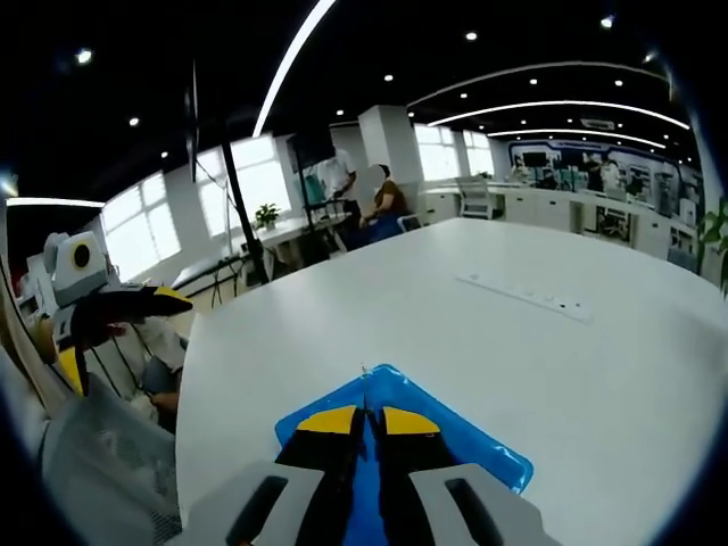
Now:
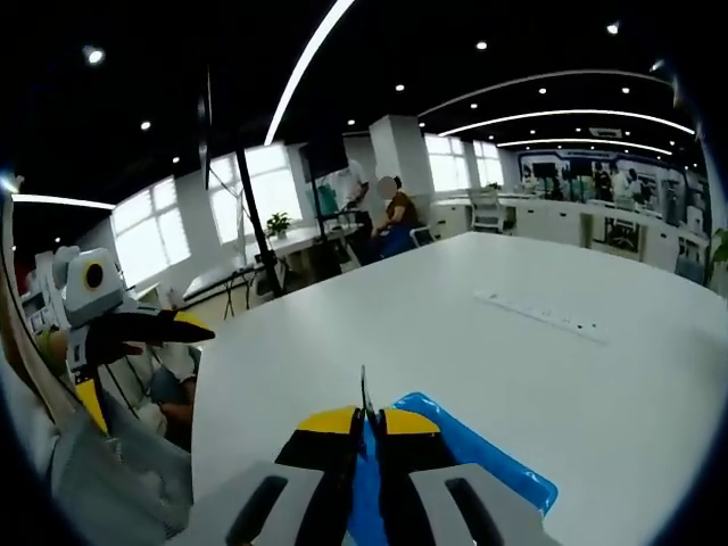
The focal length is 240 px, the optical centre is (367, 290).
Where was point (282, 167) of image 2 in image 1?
[271, 159]
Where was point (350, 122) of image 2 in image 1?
[339, 112]
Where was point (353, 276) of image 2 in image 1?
[340, 262]
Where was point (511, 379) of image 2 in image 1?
[488, 356]
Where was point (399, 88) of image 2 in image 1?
[388, 78]
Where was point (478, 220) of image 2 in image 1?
[467, 208]
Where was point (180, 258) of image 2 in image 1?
[170, 253]
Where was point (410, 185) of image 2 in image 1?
[398, 174]
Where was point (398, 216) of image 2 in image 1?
[387, 204]
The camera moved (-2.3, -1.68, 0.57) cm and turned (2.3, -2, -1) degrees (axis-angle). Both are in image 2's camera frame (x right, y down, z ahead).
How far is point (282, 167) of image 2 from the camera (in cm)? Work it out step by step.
Match in image 1: (271, 159)
Lens distortion: too large to triangulate
Estimated depth ≈ 373.6 cm
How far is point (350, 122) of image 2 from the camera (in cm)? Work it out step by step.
Match in image 1: (339, 112)
Lens distortion: too large to triangulate
Estimated depth ≈ 355.6 cm
